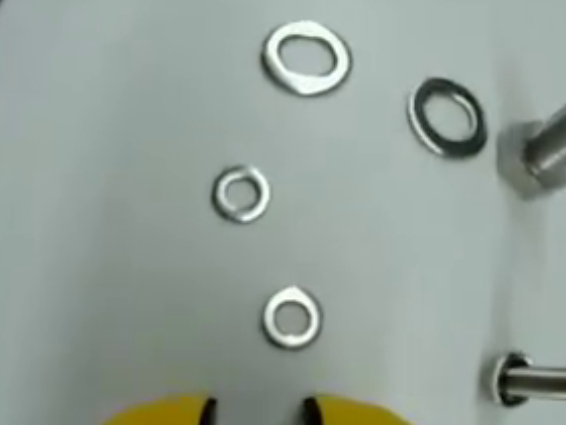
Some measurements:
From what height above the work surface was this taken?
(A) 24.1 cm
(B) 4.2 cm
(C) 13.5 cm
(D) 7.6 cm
C
